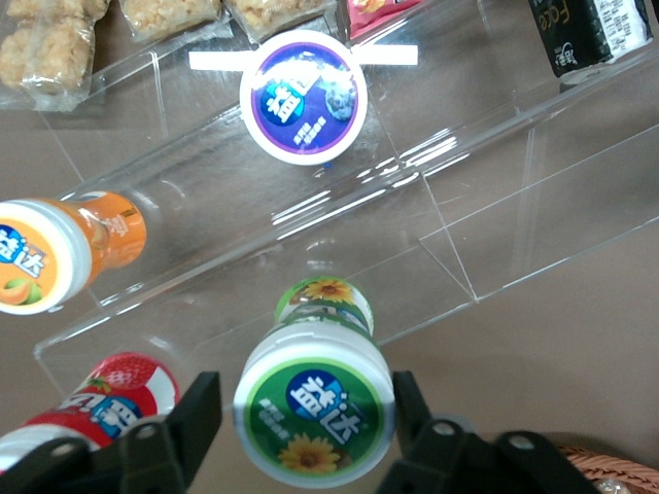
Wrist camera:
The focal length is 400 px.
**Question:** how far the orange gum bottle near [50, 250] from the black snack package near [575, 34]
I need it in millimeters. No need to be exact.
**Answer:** 276

